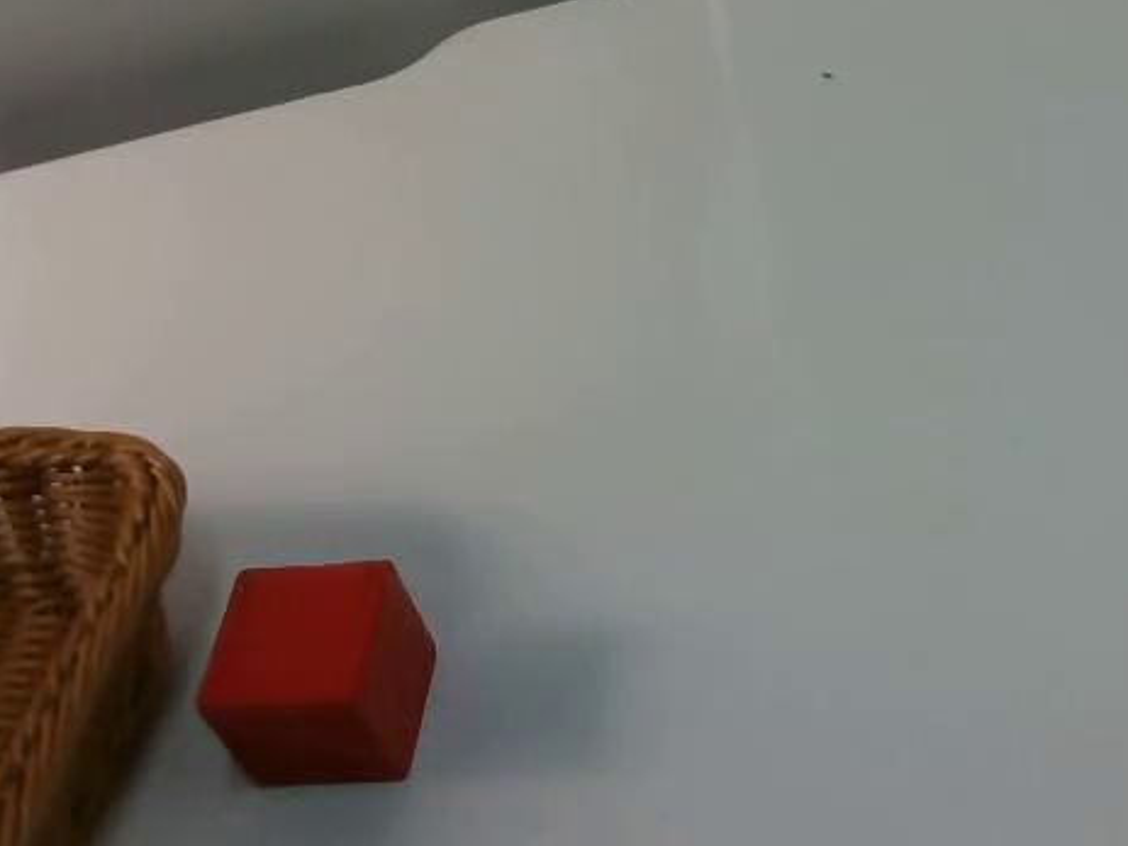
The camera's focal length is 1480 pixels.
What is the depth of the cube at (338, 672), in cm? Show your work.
Real size ≈ 7.2 cm
Edge pixels: (202, 678), (435, 669)
Size in the image = √((435 - 202)² + (678 - 669)²) = 233 px
Depth = focal length × real size / size in the image = 1480 × 7.2 / 233 = 45.7 cm
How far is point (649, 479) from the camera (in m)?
0.529
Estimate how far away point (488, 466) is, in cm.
54.4
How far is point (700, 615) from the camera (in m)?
0.485
